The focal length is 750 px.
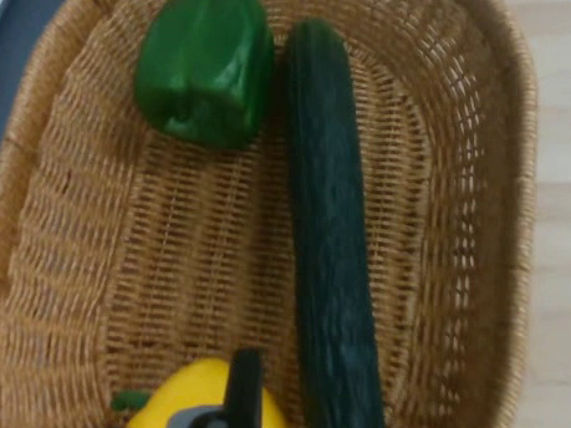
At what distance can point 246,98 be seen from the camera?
1.326ft

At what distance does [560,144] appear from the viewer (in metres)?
0.431

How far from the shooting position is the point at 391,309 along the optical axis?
402 millimetres

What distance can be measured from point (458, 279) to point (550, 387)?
0.235 feet

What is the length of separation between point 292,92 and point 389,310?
0.128 meters

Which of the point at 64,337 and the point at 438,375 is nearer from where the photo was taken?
the point at 438,375

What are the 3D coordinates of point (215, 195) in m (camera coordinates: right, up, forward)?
(-0.041, 0.011, 0.441)

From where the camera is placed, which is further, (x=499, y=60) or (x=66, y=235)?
(x=66, y=235)

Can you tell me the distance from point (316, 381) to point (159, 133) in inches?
7.86

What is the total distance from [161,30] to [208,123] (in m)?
0.054

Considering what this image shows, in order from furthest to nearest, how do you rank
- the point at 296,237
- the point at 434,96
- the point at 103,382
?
the point at 434,96
the point at 103,382
the point at 296,237

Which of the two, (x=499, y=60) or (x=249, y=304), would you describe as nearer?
(x=499, y=60)

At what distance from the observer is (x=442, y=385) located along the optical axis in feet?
1.197

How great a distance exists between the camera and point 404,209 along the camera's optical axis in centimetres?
42.1

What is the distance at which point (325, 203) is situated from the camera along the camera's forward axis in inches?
14.21

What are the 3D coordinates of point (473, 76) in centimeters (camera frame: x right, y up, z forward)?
(10.3, 7.5, 41.4)

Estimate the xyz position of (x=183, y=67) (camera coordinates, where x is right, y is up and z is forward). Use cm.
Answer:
(-5.3, 7.6, 39.5)

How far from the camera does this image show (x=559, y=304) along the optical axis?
1.307ft

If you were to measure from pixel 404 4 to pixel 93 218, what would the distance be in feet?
0.715

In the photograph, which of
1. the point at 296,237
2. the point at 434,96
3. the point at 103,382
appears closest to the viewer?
the point at 296,237

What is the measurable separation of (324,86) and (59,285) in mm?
180

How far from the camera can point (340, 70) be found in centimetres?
40.6

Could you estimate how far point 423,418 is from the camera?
364mm
